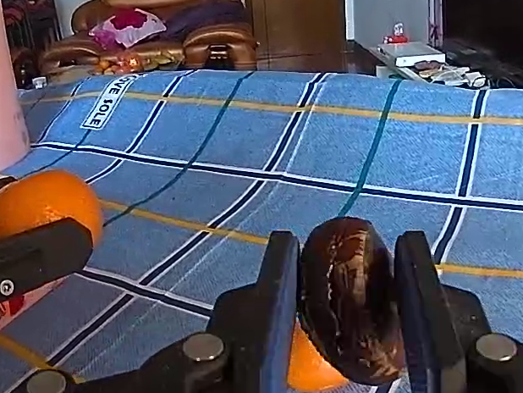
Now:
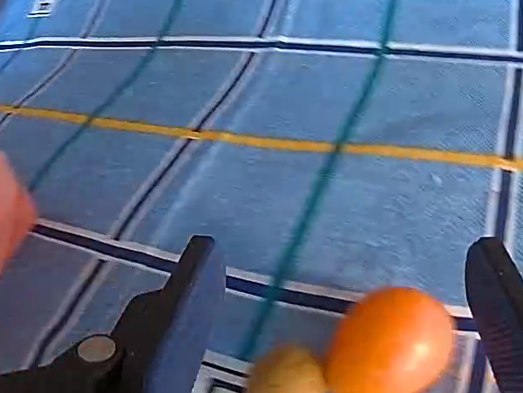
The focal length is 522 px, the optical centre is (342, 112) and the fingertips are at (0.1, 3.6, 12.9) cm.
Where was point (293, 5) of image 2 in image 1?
[295, 151]
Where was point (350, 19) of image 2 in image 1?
[337, 165]
